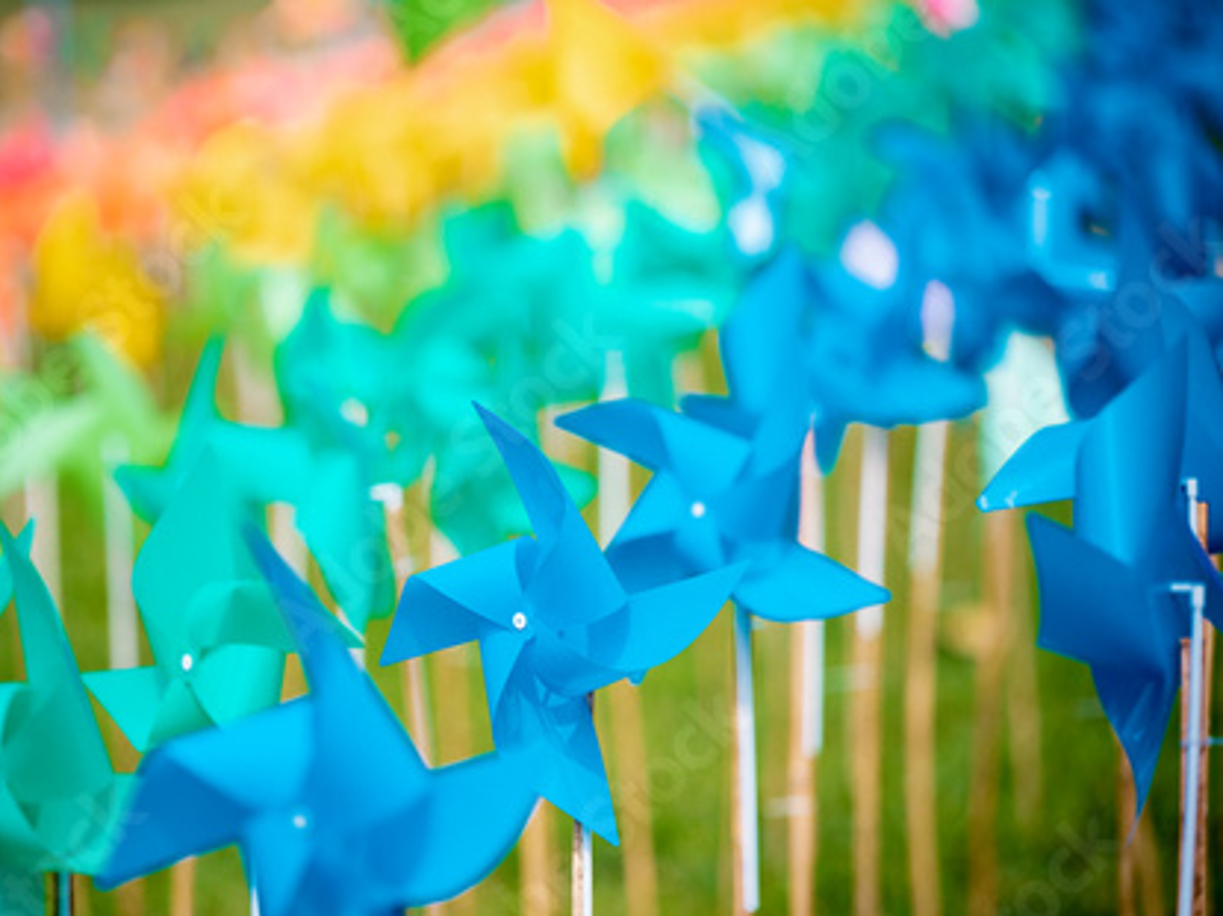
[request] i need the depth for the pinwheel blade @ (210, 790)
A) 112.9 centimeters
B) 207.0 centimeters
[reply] A
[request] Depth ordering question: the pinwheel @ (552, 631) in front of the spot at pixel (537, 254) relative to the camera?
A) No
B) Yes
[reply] B
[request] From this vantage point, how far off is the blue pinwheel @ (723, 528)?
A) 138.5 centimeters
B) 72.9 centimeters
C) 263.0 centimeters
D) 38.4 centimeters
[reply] A
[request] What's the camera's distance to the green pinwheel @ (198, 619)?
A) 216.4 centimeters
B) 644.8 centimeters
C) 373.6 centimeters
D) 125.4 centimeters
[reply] D
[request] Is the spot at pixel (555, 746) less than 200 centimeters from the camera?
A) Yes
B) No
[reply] A
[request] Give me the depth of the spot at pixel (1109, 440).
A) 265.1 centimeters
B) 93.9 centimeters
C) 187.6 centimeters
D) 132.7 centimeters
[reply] D
